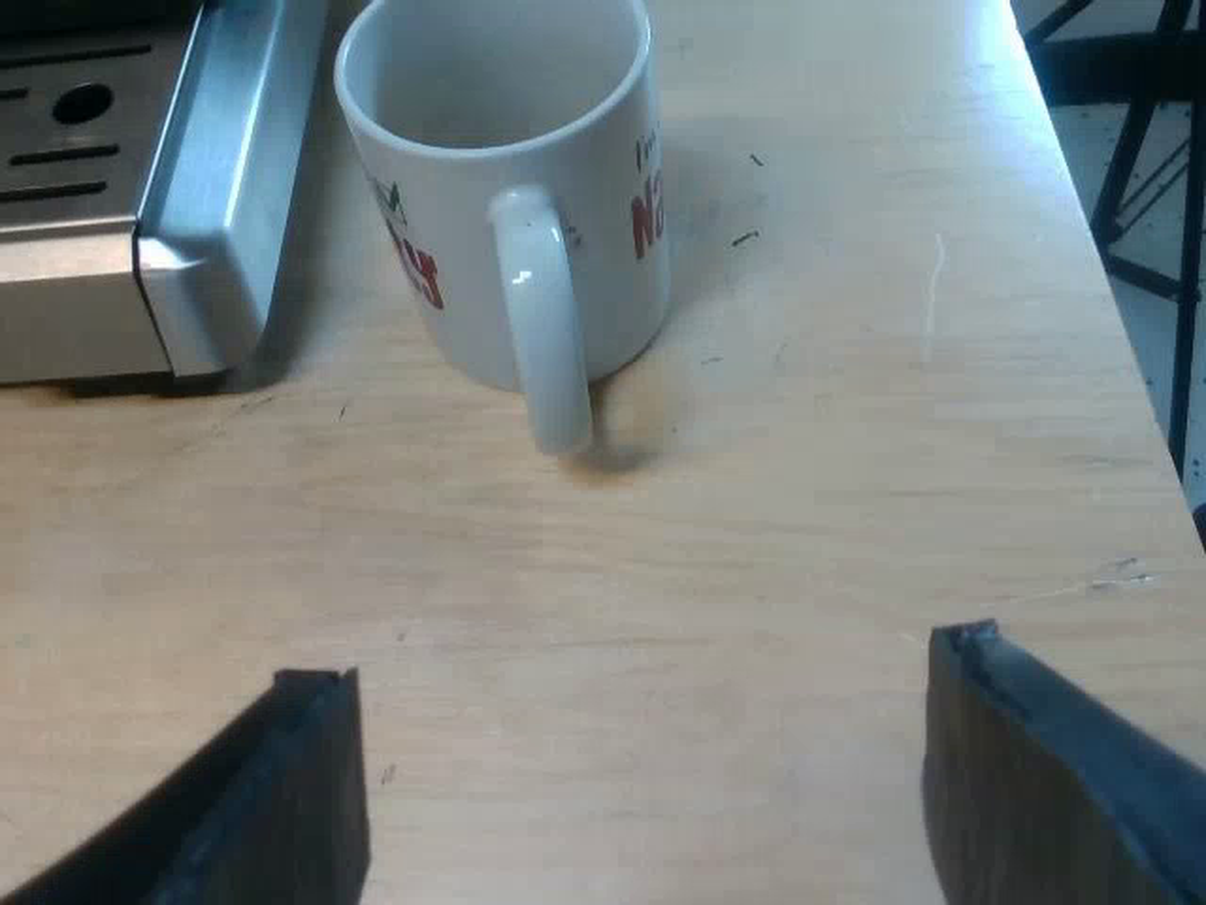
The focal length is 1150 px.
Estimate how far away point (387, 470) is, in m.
0.342
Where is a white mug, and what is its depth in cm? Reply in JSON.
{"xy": [504, 117], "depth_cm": 35.6}
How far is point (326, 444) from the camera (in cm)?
34.9
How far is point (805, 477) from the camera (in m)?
0.328
